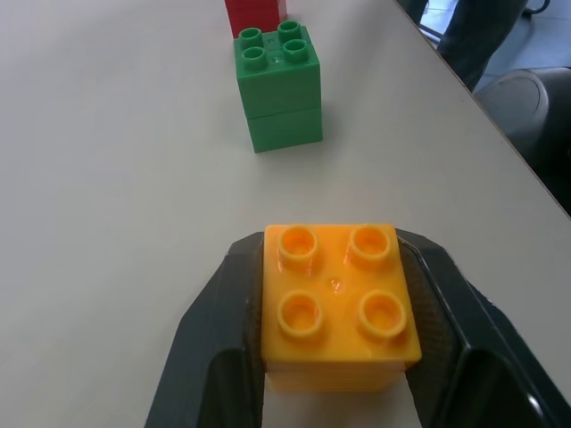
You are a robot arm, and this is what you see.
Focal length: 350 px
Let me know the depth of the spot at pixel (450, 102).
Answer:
16.4 cm
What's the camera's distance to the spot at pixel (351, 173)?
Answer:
14.4 cm
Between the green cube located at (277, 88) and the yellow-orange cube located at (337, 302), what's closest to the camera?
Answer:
the yellow-orange cube
